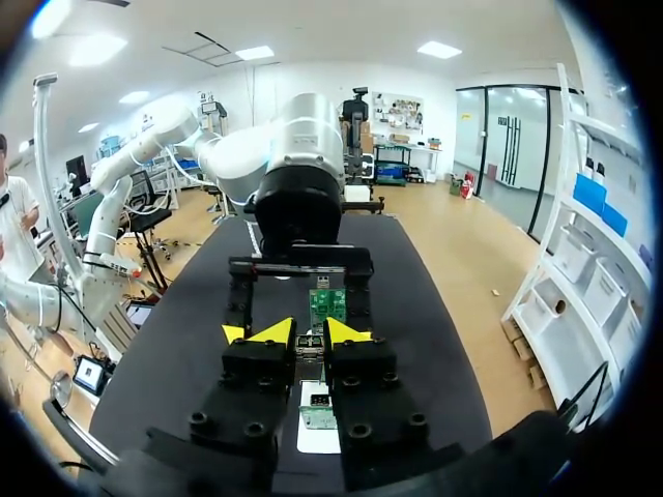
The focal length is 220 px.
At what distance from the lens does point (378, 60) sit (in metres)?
2.922

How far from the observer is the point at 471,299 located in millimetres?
1322

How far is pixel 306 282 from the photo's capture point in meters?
0.508

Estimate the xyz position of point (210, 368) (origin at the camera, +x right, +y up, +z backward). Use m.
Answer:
(-0.186, -0.221, -0.300)

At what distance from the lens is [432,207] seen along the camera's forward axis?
2839mm

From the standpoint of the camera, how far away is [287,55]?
2.883 metres

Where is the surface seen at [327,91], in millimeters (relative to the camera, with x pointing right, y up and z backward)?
(184, 2700, -3282)

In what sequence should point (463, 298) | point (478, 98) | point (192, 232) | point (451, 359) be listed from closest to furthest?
point (451, 359)
point (463, 298)
point (192, 232)
point (478, 98)

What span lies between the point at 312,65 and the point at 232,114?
1.753 metres

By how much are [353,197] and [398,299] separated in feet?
6.718

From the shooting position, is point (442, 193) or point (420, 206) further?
point (442, 193)

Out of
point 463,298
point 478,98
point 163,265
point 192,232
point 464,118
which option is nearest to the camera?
point 463,298

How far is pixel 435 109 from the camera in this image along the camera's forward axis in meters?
3.370

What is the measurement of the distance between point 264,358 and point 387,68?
460.6 centimetres

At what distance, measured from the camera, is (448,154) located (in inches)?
151.55

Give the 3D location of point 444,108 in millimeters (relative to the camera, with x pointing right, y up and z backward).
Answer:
(2632, 2754, -3339)

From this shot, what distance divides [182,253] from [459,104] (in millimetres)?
5548

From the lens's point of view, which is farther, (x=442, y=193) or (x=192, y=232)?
(x=442, y=193)

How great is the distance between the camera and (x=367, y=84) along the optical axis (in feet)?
10.484

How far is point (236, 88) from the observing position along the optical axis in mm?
3192

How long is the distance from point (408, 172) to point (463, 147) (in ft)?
5.066

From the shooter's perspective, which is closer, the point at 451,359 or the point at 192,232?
the point at 451,359

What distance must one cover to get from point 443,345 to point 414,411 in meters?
0.372
